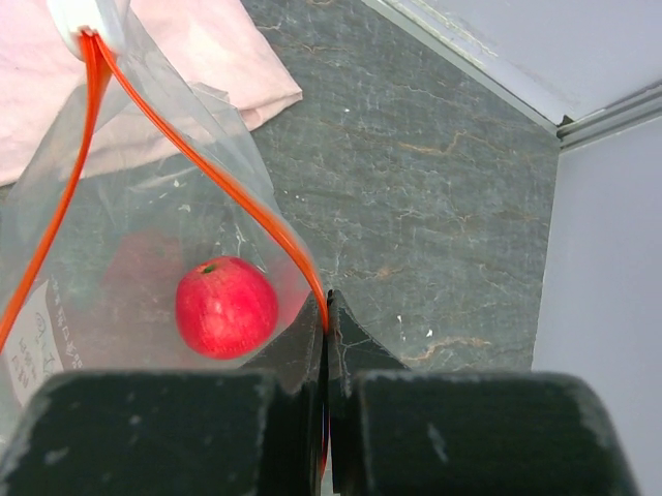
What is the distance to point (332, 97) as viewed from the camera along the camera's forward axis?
480 mm

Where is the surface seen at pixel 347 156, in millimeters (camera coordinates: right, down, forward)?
(19, -110, 477)

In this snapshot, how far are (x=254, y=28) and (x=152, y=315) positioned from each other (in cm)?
31.0

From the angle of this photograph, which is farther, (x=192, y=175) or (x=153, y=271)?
(x=192, y=175)

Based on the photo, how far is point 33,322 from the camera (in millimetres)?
331

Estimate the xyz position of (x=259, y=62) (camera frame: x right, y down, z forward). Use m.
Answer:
(-0.074, -0.194, 0.417)

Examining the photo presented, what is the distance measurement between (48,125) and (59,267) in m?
0.12

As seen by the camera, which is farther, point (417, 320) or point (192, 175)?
point (417, 320)

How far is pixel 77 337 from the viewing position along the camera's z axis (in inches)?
13.20

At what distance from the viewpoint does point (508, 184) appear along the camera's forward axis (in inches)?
23.29

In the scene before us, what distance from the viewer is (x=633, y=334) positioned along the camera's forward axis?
49.3 centimetres

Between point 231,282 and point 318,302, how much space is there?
18.9 centimetres

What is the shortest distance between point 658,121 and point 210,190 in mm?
623

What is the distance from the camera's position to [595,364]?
0.52m

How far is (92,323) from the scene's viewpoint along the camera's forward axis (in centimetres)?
34.1

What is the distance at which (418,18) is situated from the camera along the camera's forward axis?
1.828 ft

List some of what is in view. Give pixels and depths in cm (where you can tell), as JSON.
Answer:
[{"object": "white label", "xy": [26, 351], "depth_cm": 32.7}, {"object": "clear crinkly zip-top bag", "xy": [155, 217]}]

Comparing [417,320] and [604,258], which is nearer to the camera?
[417,320]
